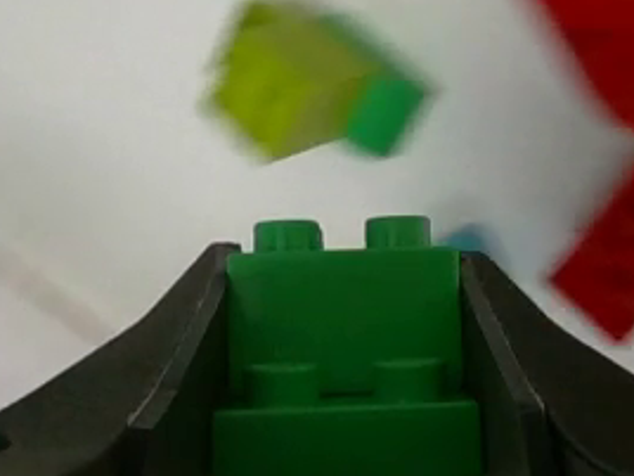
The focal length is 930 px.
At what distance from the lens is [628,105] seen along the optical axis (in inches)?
7.39

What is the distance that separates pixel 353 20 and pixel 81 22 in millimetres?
145

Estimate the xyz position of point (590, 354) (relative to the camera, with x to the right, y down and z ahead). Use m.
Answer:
(0.029, 0.012, 0.098)

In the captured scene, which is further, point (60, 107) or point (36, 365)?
point (36, 365)

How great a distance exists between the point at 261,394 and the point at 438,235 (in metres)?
0.219

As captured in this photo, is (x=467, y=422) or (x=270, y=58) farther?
(x=270, y=58)

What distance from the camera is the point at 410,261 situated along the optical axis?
0.128 m

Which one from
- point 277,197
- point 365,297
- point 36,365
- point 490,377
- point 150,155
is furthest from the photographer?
point 36,365

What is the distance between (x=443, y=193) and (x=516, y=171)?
0.030 metres

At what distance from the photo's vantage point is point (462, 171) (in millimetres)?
316

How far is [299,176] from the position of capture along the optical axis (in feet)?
1.181

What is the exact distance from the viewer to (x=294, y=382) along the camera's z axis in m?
0.117

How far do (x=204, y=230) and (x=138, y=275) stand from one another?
2.05 inches

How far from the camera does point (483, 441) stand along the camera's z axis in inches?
4.36

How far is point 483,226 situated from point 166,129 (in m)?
0.149

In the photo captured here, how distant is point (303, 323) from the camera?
0.416 ft

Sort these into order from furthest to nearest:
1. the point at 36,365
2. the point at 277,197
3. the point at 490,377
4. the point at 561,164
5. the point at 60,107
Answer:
the point at 36,365
the point at 60,107
the point at 277,197
the point at 561,164
the point at 490,377

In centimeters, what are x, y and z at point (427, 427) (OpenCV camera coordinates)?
(1.3, 2.2, 11.1)

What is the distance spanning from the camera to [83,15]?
405 mm

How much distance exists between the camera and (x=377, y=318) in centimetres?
12.7

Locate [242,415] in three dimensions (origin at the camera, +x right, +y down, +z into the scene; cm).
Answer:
(-0.9, 2.0, 11.2)

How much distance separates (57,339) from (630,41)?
0.370 metres

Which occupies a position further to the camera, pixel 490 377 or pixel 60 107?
pixel 60 107
